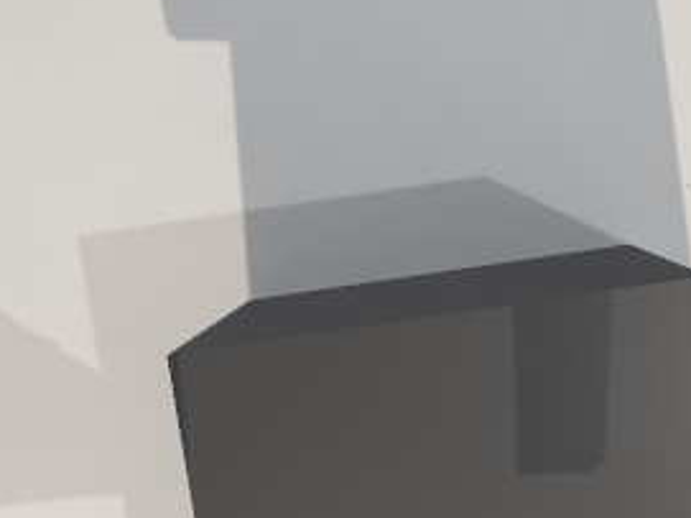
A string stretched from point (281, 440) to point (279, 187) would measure six centimetres.
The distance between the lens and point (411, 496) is thirteen centimetres.
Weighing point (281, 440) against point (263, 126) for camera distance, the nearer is point (281, 440).
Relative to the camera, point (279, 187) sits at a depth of eighteen centimetres.
